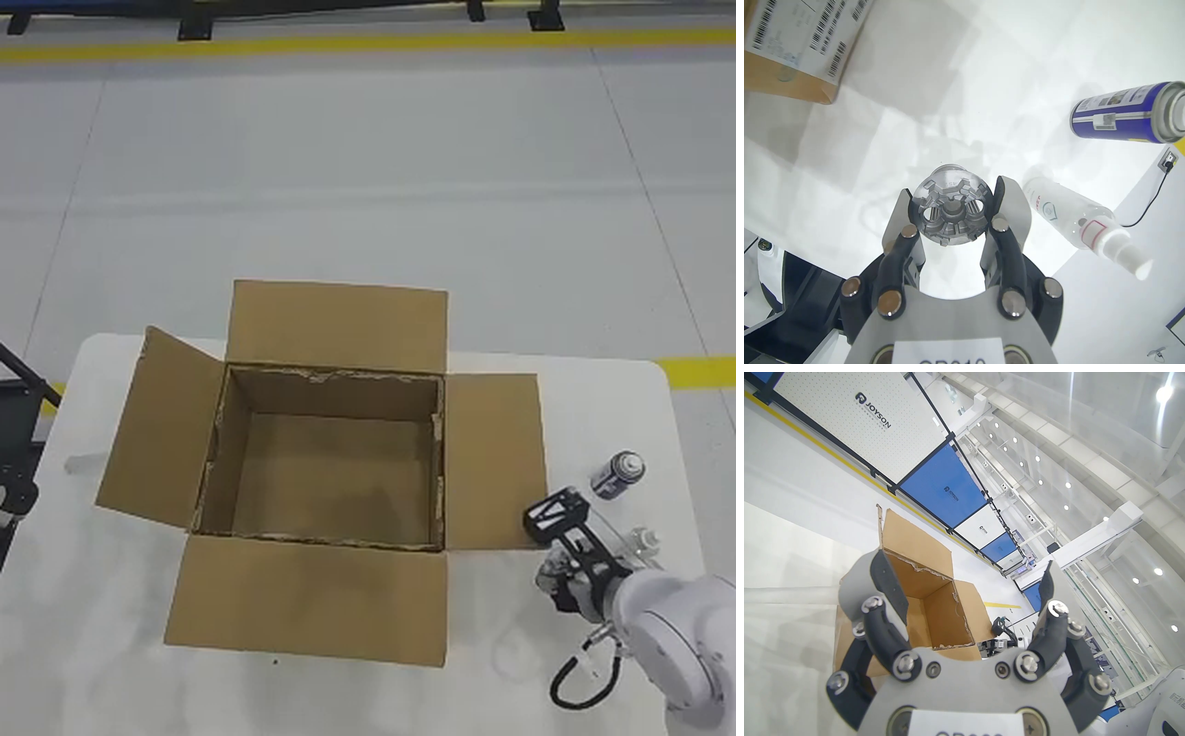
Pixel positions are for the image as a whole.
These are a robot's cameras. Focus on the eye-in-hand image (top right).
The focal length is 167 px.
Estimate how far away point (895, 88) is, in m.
0.17
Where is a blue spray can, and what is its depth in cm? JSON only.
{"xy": [1126, 112], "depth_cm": 11.8}
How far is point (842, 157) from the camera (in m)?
0.19
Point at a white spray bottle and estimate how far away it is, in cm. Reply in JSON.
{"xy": [1071, 220], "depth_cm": 12.8}
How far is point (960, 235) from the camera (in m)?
0.11
